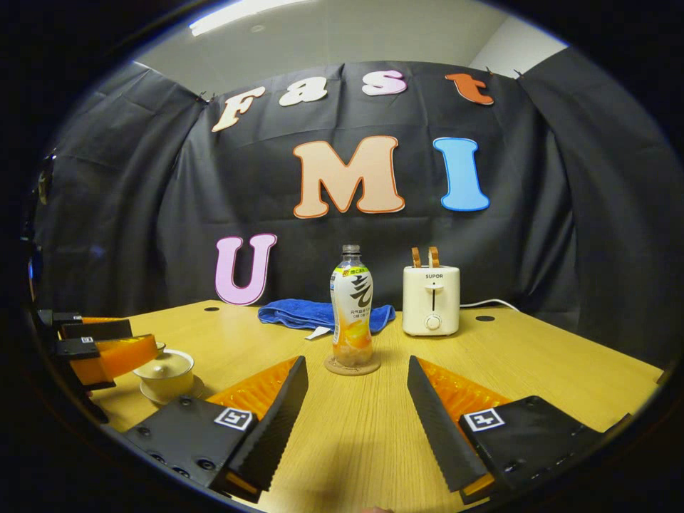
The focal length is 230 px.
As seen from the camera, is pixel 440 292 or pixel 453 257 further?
pixel 453 257

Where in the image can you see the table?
(546,370)

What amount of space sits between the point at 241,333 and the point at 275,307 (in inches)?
6.45

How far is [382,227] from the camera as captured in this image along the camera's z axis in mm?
725

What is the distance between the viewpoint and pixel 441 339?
425 millimetres

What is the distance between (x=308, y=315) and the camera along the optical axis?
0.595 metres

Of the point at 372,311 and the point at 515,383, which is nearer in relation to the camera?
the point at 515,383

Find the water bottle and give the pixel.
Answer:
(353, 313)

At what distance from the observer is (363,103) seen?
74.7 cm

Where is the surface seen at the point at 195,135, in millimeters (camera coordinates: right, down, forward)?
(-762, -691, 817)

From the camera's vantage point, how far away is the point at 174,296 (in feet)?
2.667

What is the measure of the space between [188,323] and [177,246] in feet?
1.496

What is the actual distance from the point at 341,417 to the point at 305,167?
0.848m

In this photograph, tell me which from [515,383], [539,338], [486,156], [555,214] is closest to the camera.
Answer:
[515,383]

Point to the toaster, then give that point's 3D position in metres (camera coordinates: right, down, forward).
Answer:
[432, 299], at (0.185, 0.101, 0.436)

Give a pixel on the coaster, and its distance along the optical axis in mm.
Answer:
(345,370), 321 mm

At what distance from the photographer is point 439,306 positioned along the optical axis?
43.1 cm

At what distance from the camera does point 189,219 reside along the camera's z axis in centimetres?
82.3

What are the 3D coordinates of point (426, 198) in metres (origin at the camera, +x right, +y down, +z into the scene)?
(0.268, -0.215, 0.677)

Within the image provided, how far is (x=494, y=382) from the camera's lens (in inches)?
8.77

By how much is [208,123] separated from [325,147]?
2.334ft
